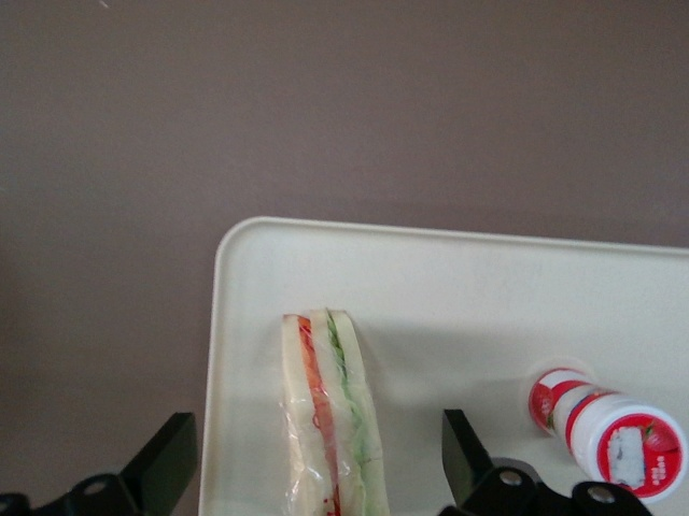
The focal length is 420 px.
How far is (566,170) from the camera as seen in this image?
30.2 centimetres

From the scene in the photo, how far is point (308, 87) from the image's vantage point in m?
0.302

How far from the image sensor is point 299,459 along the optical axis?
23.3 cm

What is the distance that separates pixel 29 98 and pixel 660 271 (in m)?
0.476

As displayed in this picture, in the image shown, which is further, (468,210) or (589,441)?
(468,210)

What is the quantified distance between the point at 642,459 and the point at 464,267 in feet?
0.487

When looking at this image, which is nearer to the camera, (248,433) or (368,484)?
(368,484)

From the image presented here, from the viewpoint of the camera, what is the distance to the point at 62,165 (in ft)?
0.992

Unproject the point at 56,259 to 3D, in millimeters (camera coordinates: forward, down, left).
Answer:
(303, -3, 213)

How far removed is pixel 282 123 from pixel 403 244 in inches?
4.88

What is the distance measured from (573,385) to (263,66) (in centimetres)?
30.7

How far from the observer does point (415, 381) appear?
11.89 inches

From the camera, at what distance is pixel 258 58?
302 mm

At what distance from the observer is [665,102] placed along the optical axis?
0.992ft

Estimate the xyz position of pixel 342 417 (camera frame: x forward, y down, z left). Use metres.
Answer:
(0.248, 0.091, 0.003)

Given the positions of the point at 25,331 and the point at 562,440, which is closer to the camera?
the point at 562,440

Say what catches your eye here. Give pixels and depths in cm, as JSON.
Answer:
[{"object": "sandwich", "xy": [332, 413], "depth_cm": 24.9}]

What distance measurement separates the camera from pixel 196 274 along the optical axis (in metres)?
0.303
